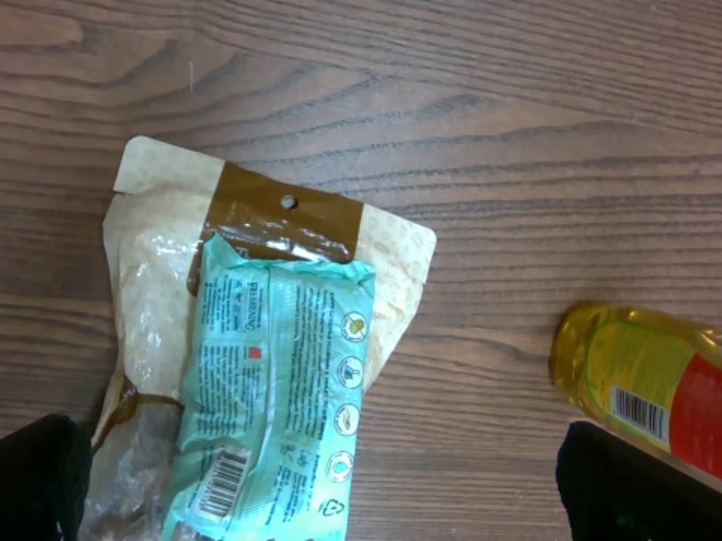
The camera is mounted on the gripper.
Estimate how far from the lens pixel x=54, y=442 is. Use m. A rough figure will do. Approximately 0.08 meters
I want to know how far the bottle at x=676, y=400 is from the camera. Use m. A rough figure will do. Approximately 0.22 meters
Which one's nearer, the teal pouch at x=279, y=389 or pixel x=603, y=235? The teal pouch at x=279, y=389
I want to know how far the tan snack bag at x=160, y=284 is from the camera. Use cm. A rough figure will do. Approximately 20 centimeters
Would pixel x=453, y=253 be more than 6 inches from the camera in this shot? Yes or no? Yes
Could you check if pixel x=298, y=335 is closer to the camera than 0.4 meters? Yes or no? Yes
